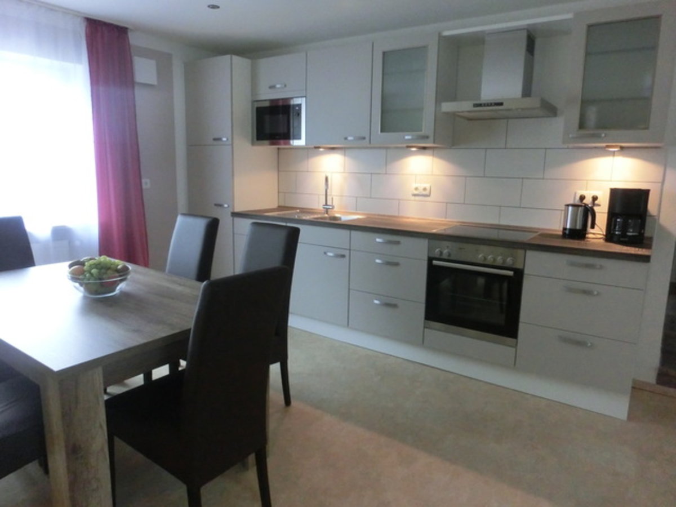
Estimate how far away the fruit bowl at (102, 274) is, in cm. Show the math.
Opposite edges: (66, 274), (130, 274)
Actual span ≈ 29.9 cm
Span in the image = 130 − 66 = 64 px
Focal length ≈ 470 px
Distance = focal length × actual span ÷ span in the image = 470 × 29.9 ÷ 64 = 219.6 cm
